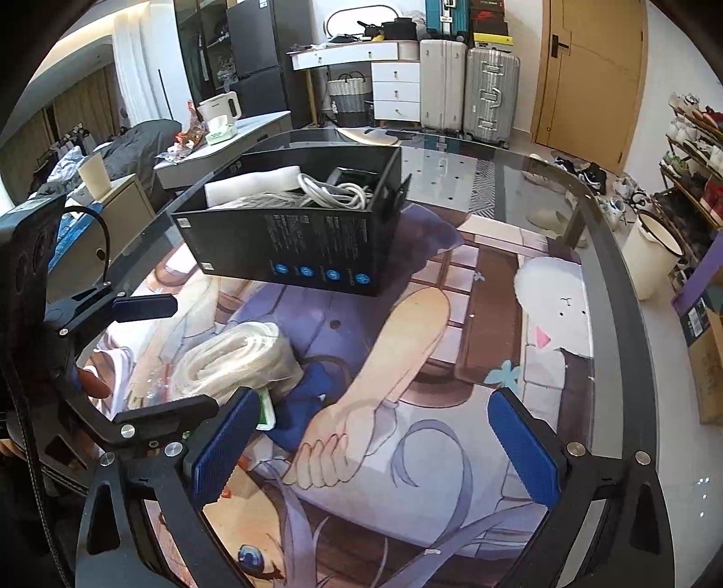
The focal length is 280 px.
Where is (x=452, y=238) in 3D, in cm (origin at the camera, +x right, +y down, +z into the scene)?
(7.2, -7.0, 24.7)

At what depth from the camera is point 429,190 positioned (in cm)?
32.3

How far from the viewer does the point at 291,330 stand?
0.192 metres

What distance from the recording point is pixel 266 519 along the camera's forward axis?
11.5 centimetres

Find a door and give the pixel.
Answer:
(588, 73)

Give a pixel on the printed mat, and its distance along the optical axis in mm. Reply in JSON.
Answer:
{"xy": [429, 362], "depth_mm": 173}

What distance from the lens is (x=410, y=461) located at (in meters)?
0.136

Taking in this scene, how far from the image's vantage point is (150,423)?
0.085 meters

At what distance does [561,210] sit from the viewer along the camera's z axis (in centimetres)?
29.9

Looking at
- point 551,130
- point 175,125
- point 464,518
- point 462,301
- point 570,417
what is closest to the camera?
point 464,518

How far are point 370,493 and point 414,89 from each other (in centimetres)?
209.8

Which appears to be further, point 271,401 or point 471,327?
point 471,327

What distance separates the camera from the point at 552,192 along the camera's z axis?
336 mm

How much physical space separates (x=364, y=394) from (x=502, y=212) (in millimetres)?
257

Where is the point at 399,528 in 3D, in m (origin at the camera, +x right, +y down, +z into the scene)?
(0.013, 0.113, 0.113)

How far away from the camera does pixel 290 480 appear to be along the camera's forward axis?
0.130m

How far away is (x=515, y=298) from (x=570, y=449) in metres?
0.159

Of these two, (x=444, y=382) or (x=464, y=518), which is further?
(x=444, y=382)

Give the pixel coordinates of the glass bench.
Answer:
[452, 158]

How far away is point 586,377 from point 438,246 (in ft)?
0.547
